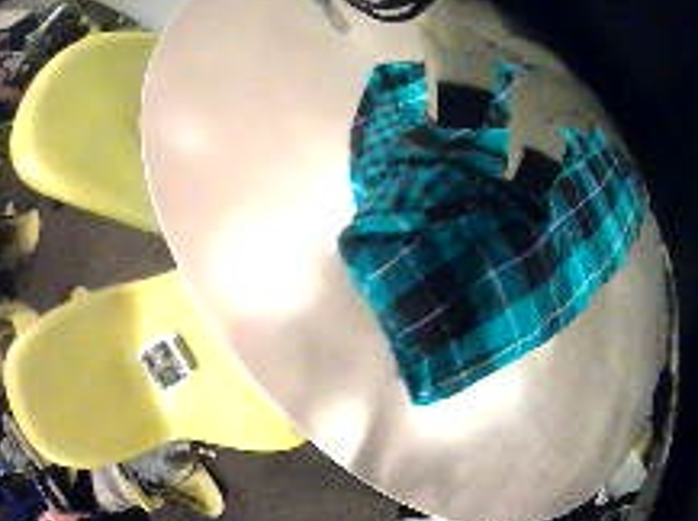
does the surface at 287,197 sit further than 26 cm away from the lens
no
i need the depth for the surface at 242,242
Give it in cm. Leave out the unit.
17.5
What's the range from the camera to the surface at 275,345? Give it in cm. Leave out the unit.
16.8
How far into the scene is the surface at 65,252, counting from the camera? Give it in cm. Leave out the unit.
101.0
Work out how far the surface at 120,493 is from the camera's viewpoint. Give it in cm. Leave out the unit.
36.7
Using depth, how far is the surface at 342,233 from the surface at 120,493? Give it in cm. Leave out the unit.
138.1
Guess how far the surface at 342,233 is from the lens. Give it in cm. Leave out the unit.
15.2
